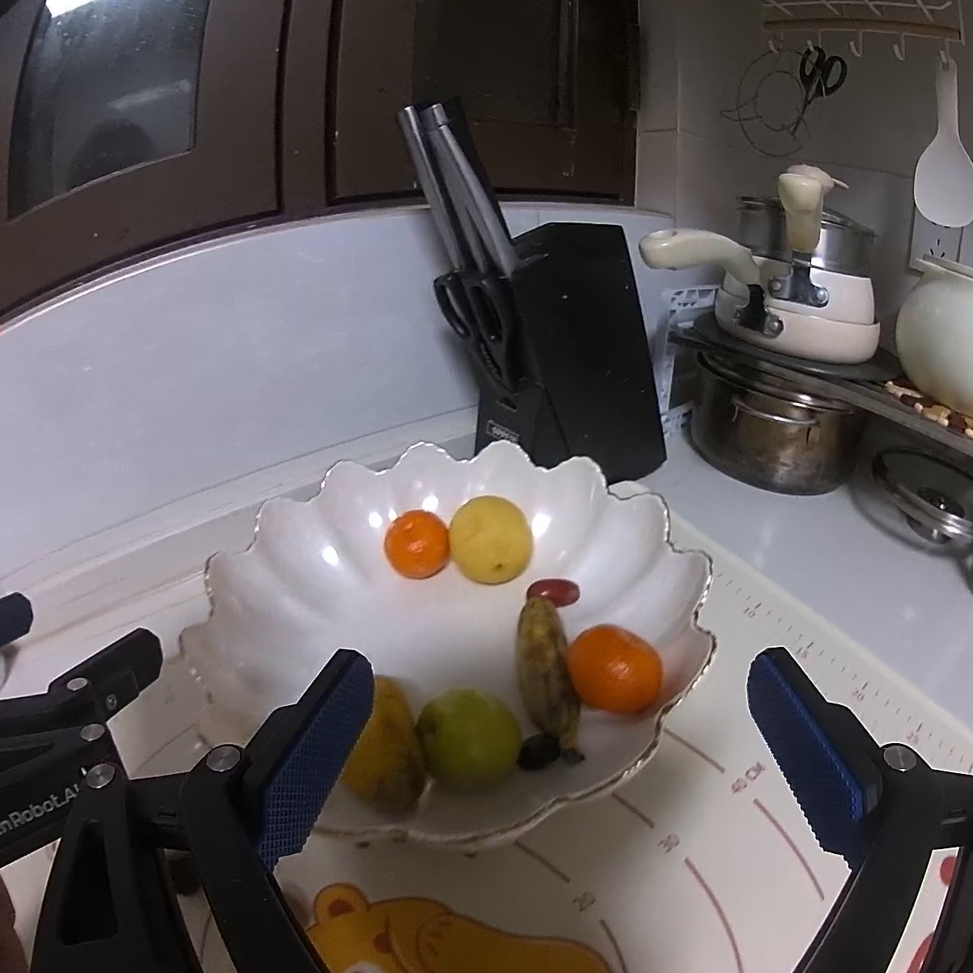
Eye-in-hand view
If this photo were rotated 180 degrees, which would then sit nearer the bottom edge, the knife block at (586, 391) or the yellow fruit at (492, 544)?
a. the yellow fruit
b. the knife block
b.
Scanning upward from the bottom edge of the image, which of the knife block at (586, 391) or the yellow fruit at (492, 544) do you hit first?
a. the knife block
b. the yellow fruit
b.
